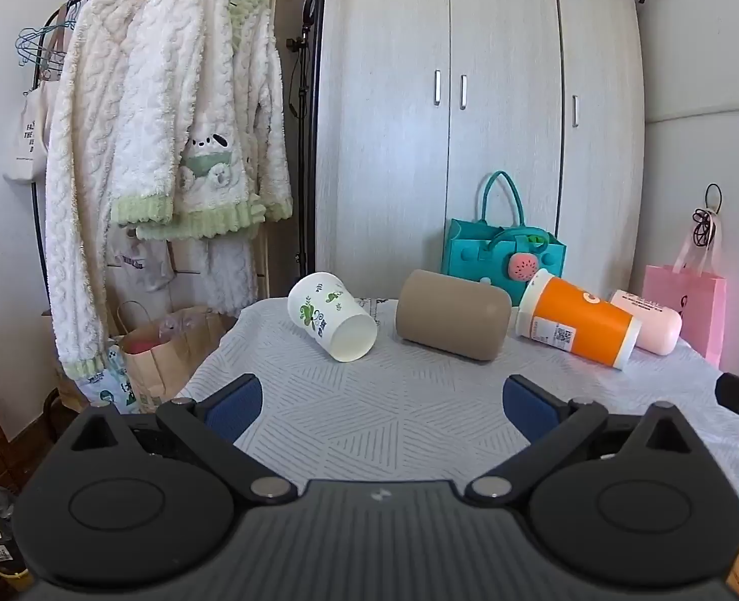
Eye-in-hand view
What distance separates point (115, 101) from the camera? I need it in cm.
~61 centimetres

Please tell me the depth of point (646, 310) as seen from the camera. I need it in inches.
~15 inches

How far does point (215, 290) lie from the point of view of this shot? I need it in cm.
~100 centimetres

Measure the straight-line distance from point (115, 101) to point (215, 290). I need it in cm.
~58 centimetres

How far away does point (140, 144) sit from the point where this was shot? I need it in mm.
~494 millimetres

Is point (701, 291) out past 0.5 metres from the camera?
yes

